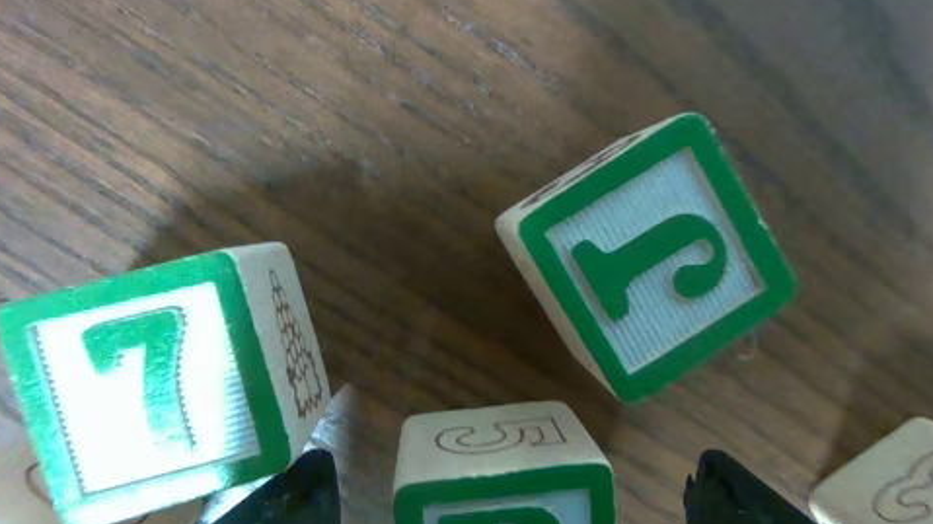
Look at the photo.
**Please report the left/right offset of the green block at (x=641, y=244) from the gripper. Reply in plain English.**
The horizontal offset in the image from the tool tip to the green block at (x=641, y=244) is 1.8 centimeters right.

**how far do the fingers have to go forward to get to the green block at (x=641, y=244)
Reply in plain English.**
The approach-axis offset between the TCP and the green block at (x=641, y=244) is 0.6 centimeters.

**In the end effector frame, what up/down move lines me up with the green block at (x=641, y=244)? Reply in plain English.**
In tool coordinates, the vertical delta from the gripper's pointing axis to the green block at (x=641, y=244) is 3.8 centimeters up.

